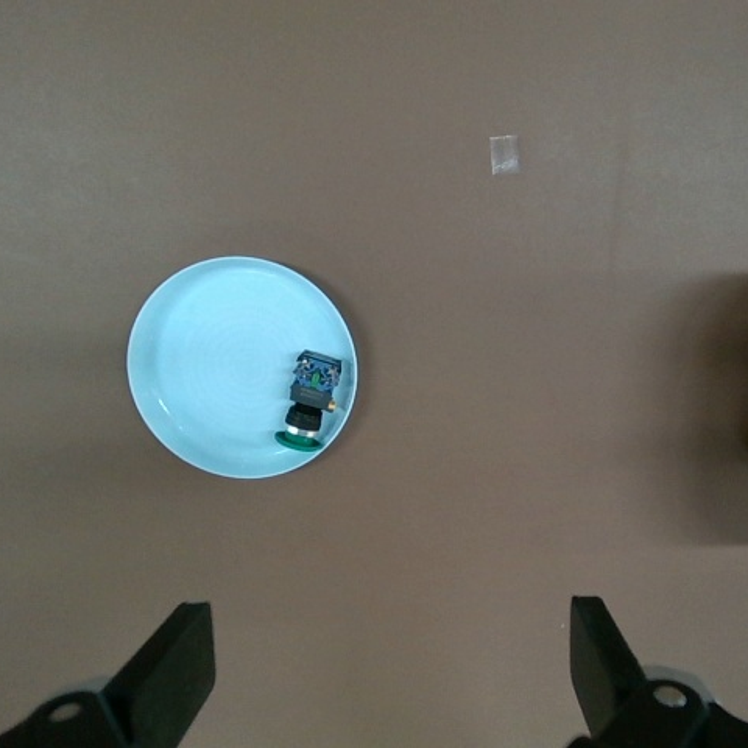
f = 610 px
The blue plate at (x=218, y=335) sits 39.0 cm from the gripper's fingertips.
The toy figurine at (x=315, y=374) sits 33.9 cm from the gripper's fingertips.
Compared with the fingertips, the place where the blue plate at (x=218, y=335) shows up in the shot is higher.
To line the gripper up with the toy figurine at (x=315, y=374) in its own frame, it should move 8.5 cm to the left and 3.9 cm up.
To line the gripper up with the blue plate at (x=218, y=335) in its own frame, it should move 16.9 cm to the left and 7.0 cm up.
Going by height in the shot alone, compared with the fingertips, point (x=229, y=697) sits lower.
